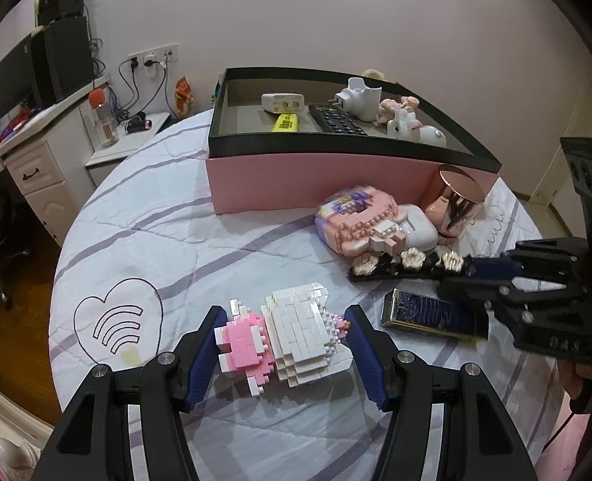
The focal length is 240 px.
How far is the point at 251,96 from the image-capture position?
0.298 meters

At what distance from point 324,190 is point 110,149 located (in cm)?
100.3

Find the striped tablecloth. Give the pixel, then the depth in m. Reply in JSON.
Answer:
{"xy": [179, 241], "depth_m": 0.145}

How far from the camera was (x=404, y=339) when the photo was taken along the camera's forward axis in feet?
0.396

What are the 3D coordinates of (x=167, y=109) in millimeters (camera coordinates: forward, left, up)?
(928, 610, 644)

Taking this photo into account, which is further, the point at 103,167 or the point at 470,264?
the point at 103,167

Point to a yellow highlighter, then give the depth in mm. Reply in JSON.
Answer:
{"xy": [285, 123], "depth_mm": 232}

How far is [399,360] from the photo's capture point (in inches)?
2.85

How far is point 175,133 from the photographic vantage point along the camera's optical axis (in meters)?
0.240

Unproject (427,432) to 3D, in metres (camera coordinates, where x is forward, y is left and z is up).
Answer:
(0.041, -0.035, -0.049)

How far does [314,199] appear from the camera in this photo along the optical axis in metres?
0.174

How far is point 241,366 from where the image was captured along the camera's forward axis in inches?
3.17

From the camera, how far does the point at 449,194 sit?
0.488 feet

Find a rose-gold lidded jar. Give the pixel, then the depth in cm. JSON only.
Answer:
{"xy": [456, 203], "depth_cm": 14.8}

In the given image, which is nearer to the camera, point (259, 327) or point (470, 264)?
point (259, 327)

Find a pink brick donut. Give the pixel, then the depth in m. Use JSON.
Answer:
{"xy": [358, 221], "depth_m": 0.139}

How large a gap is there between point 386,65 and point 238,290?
1293 millimetres

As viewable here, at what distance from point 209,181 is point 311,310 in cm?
10.3

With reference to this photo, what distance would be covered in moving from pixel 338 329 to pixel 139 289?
4.43 inches

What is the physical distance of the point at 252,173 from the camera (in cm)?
14.7

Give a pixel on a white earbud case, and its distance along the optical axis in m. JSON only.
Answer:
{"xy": [417, 229], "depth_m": 0.156}

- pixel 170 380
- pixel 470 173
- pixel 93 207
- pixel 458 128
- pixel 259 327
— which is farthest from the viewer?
pixel 458 128
